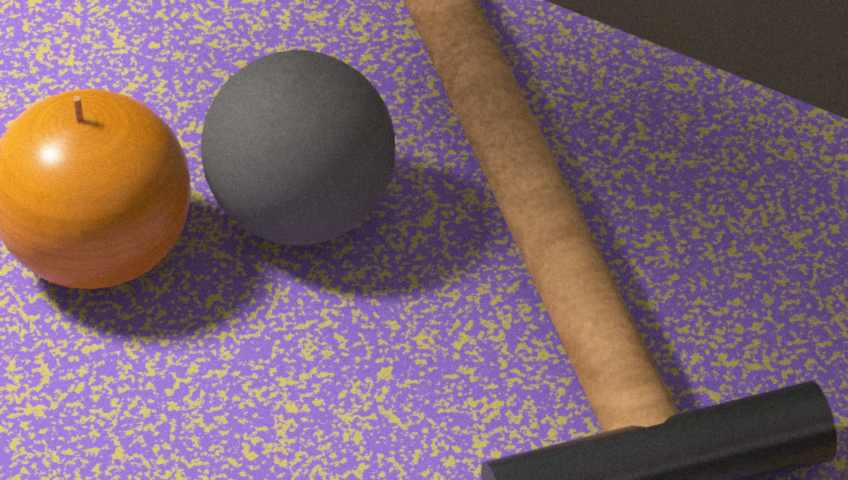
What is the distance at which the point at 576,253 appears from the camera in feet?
3.032

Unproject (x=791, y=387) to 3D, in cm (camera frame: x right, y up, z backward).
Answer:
(11.7, -4.7, -88.4)

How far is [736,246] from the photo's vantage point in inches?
37.83

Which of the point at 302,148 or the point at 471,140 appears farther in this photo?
the point at 471,140

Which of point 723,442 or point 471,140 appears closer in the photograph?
point 723,442

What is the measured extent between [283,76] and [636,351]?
0.150 meters

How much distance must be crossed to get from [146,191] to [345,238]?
0.276 ft

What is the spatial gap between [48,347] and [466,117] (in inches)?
6.67

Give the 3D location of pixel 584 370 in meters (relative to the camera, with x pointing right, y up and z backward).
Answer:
(0.052, -0.042, -0.898)

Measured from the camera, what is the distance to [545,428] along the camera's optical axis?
905mm

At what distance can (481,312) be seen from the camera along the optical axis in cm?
94.1

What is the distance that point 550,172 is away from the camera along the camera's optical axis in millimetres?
953

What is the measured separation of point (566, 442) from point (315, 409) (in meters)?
0.091

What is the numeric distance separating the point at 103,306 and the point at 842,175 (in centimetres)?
26.5

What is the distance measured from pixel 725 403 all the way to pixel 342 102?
163 millimetres

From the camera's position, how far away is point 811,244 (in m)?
0.961

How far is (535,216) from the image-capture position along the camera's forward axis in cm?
93.9

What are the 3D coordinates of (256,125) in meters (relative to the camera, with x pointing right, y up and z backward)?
(-0.056, 0.038, -0.919)

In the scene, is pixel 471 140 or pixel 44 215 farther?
pixel 471 140

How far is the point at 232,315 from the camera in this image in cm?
94.1

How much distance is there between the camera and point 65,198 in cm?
90.6
